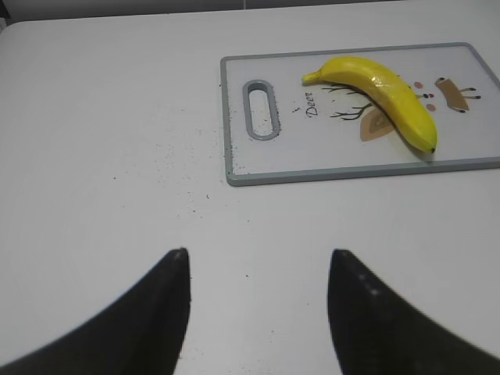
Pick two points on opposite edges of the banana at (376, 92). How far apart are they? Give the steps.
Actual size: about 15.8 cm
Opposite edges: (325, 63), (435, 127)
Apparent size = sqrt((435 - 325)^2 + (127 - 63)^2) = 127 px
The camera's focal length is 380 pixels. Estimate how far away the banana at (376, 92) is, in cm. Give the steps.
Depth = focal length * actual size / apparent size = 380 * 15.8 / 127 = 47.3 cm
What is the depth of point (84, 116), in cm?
49.5
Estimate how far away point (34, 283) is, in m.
0.353
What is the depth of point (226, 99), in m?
0.498
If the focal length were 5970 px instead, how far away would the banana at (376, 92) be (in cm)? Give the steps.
Depth = focal length * actual size / apparent size = 5970 * 15.8 / 127 = 742.7 cm
